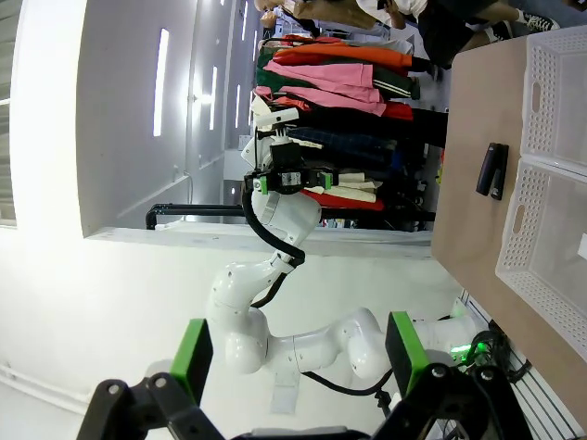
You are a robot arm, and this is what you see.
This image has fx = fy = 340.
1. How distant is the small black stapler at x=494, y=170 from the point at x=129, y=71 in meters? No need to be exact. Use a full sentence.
Measured point to point, the point at x=129, y=71 and the small black stapler at x=494, y=170 are 2.5 m apart.
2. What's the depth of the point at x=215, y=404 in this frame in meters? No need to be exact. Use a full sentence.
The range from the camera to the point at x=215, y=404 is 2.2 m.
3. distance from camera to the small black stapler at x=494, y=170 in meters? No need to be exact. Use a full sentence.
The range from the camera to the small black stapler at x=494, y=170 is 0.6 m.
